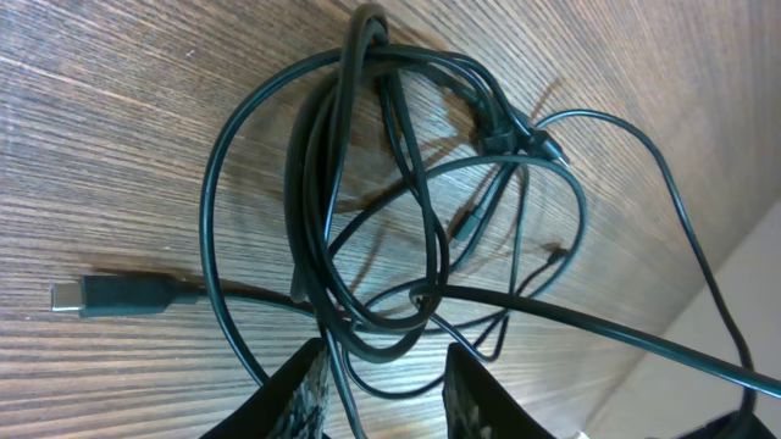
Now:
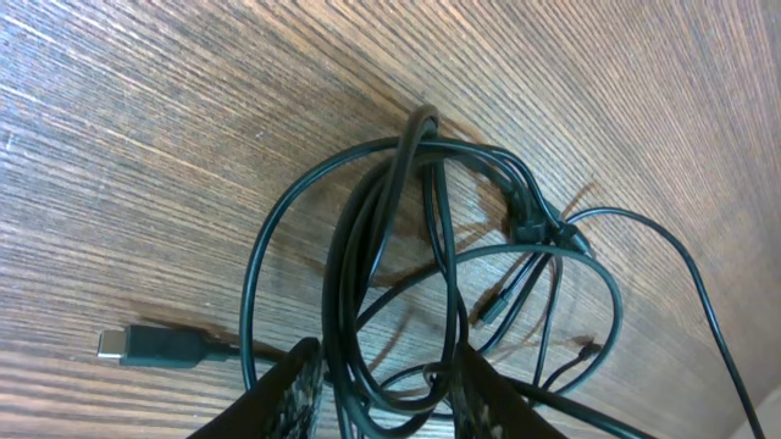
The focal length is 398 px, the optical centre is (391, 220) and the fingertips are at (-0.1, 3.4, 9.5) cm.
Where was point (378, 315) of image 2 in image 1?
[349, 241]
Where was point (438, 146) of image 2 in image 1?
[391, 55]
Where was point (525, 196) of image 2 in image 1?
[491, 106]
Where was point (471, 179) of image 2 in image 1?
[433, 91]
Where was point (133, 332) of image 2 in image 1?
[88, 284]
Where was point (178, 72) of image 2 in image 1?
out of view
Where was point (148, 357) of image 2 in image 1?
[110, 307]
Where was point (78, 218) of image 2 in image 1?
out of view
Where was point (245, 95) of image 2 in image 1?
[165, 5]
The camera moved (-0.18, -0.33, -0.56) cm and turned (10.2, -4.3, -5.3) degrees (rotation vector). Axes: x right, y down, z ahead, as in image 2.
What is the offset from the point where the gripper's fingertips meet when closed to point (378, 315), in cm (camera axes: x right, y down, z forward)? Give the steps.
In image 1: (349, 241)
Lens distortion: small
Corrected for the turn = (349, 241) rotated by (-10.2, 4.3, 5.3) degrees = (373, 310)
Disparity in x = 373 − 378 = -5 px, too small to triangulate
Depth ≈ 17.5 cm
Right of the camera = (x − centre x) × depth ÷ focal length = (378 − 391) × 17.5 ÷ 398 = -0.6 cm
Down from the camera = (y − centre y) × depth ÷ focal length = (315 − 220) × 17.5 ÷ 398 = 4.2 cm
Offset = (right, down, depth) − fingertips = (-0.6, 4.2, 17.5) − (-0.1, 3.4, 9.5) = (-0.5, 0.8, 8.0) cm
Between the fingers? no
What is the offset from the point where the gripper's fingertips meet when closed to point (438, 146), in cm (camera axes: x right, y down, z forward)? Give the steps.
In image 1: (391, 55)
Lens distortion: small, but the shift is too small to rely on once the turn is undone
Depth ≈ 14.0 cm
Right of the camera = (x − centre x) × depth ÷ focal length = (438 − 391) × 14.0 ÷ 398 = 1.7 cm
Down from the camera = (y − centre y) × depth ÷ focal length = (146 − 220) × 14.0 ÷ 398 = -2.6 cm
Offset = (right, down, depth) − fingertips = (1.7, -2.6, 14.0) − (-0.1, 3.4, 9.5) = (1.8, -6.0, 4.5) cm
Between the fingers? no
